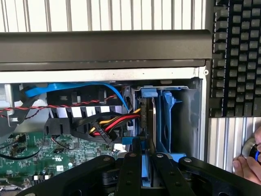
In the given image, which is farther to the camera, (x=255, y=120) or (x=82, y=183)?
(x=255, y=120)

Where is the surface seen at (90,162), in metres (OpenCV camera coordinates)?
(-0.025, 0.039, 0.099)

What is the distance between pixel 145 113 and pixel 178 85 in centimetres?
4.6

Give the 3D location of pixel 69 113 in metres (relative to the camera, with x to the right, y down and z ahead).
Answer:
(-0.088, 0.021, 0.232)

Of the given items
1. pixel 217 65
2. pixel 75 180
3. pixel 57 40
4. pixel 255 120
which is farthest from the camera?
pixel 255 120

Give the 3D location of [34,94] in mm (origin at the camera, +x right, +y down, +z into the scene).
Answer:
(-103, -6, 171)

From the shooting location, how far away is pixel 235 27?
0.29 meters

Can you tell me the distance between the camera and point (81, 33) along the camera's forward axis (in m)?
0.15

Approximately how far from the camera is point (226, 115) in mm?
310

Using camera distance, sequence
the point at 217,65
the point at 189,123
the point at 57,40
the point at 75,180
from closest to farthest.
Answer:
the point at 75,180 → the point at 57,40 → the point at 189,123 → the point at 217,65

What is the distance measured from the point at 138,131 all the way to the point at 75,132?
0.324ft

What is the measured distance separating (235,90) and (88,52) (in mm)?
287

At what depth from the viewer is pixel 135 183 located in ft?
0.24

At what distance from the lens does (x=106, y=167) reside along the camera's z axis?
98 millimetres

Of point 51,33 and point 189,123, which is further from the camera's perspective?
point 189,123

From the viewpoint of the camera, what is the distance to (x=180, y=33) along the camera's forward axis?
155 mm

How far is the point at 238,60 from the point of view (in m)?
0.30

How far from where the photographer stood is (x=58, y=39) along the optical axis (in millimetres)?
148

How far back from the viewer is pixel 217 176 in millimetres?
86

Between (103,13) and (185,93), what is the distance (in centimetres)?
23.2

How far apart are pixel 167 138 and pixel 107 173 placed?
0.13m

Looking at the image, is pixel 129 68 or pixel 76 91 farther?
pixel 76 91

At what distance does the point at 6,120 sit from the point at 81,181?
0.722ft
